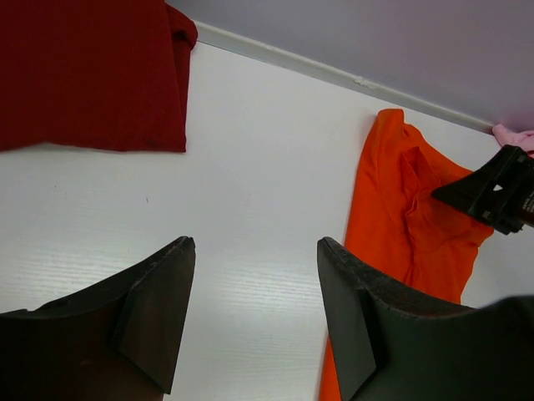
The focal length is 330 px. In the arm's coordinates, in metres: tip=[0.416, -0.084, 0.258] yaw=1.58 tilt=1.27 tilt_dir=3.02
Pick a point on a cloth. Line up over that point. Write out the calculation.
Cloth: pixel (406, 234)
Spot straight below the gripper: (183, 290)
Error right in the image ≈ 0.323 m
Error up in the image ≈ 0.090 m
Image right, in the arm's axes = (cos(yaw), sin(yaw)) = (cos(1.58), sin(1.58)) = (-0.009, 1.000)
Image up, in the arm's axes = (-sin(yaw), cos(yaw)) = (-1.000, -0.009)
Move = error right × image right + error up × image up = 0.323 × (-0.009, 1.000) + 0.090 × (-1.000, -0.009) = (-0.093, 0.322) m
New position = tip + move = (0.416, -0.084) + (-0.093, 0.322) = (0.323, 0.238) m
Length of the move = √((-0.093)² + 0.322²) = 0.335 m
Lined up to begin with (within 0.02 m)? 0.335 ≥ 0.02, so no
